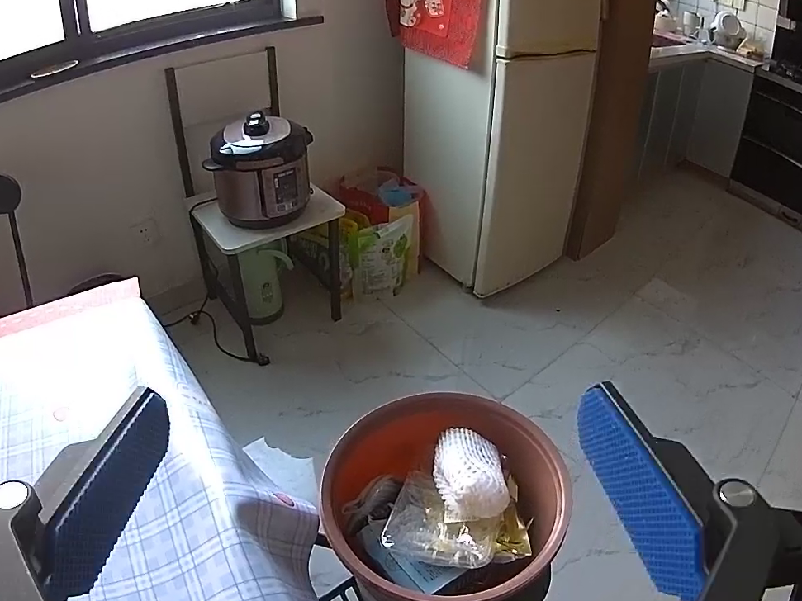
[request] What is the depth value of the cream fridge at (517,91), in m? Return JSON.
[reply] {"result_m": 1.36}
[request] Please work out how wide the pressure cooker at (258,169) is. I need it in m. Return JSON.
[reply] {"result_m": 0.28}
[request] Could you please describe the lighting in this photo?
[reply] Bright daylight comes in from the left and washes out part of the tablecloth, while the rest of the room is dimmer.
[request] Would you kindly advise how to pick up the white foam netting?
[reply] Pinch it gently and lift straight up.
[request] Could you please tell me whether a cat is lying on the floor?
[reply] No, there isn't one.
